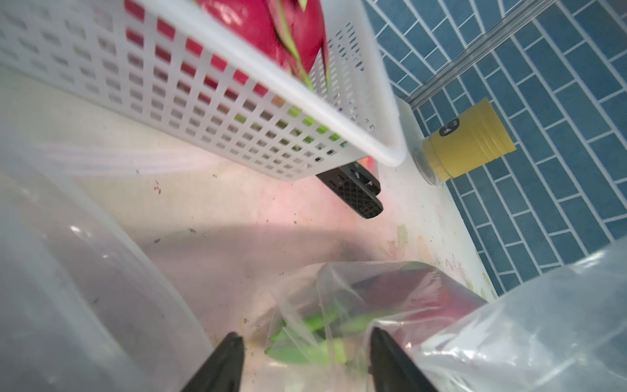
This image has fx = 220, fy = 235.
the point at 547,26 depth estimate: 19.5 in.
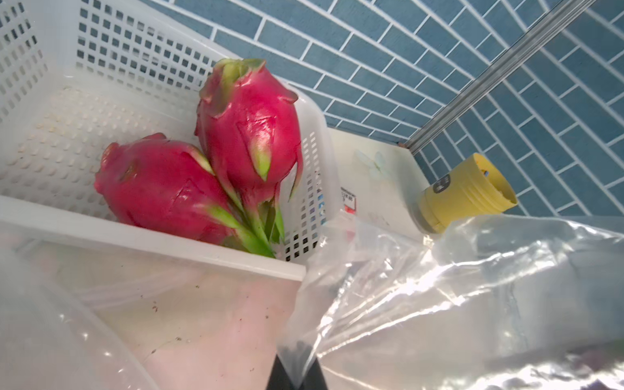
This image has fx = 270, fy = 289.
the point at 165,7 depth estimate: 13.5 in.
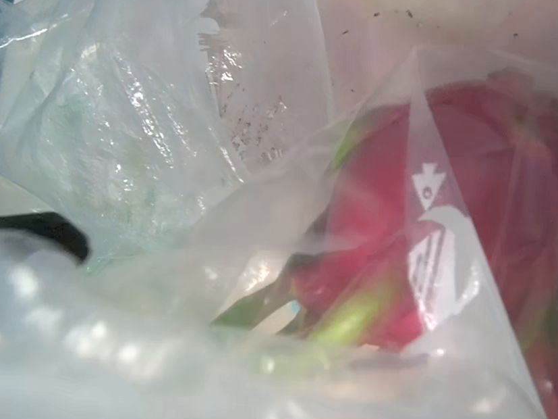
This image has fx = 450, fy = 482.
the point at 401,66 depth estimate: 9.8 in.
